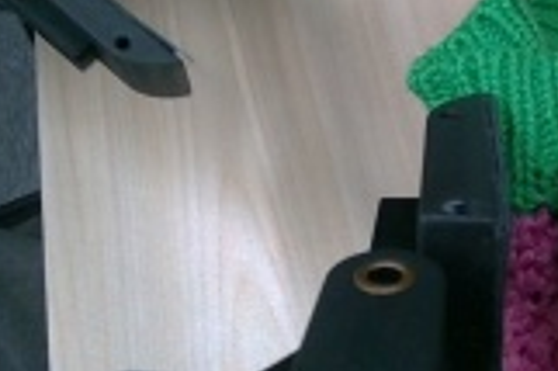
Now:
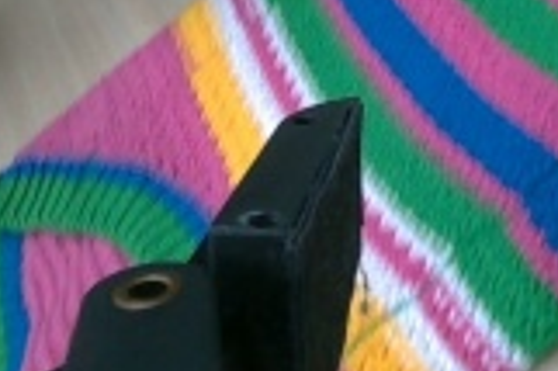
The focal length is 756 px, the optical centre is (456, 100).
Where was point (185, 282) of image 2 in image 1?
on the gripper
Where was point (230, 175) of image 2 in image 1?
out of view
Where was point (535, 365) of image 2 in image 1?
out of view
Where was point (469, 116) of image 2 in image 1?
out of view
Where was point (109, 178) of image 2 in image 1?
out of view
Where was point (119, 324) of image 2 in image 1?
on the gripper
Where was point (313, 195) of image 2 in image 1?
on the gripper
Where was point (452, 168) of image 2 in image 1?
out of view
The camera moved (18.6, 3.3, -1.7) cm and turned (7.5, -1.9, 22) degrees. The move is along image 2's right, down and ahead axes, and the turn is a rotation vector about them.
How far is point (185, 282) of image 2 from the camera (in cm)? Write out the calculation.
Same point in image 1: it moves with the camera, so can't triangulate
Depth by eye ≈ 6.8 cm
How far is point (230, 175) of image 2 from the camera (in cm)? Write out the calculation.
Same point in image 1: out of view, so can't triangulate
Depth by eye ≈ 20.9 cm
